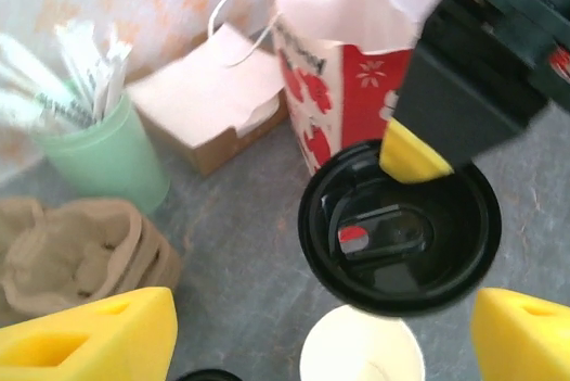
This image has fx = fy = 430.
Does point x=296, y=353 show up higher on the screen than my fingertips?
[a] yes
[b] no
b
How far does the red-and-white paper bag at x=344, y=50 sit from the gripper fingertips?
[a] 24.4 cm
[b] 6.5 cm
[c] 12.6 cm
a
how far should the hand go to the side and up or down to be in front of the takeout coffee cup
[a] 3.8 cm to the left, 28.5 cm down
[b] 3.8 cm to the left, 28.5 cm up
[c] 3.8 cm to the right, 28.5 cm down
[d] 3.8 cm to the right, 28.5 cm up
c
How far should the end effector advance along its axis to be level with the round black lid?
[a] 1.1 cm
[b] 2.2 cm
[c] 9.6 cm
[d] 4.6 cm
c
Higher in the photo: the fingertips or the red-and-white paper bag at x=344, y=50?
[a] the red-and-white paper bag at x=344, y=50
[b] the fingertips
a
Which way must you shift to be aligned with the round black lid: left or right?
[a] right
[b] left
a
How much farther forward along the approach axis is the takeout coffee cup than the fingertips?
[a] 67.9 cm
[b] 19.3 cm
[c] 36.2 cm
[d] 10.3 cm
b
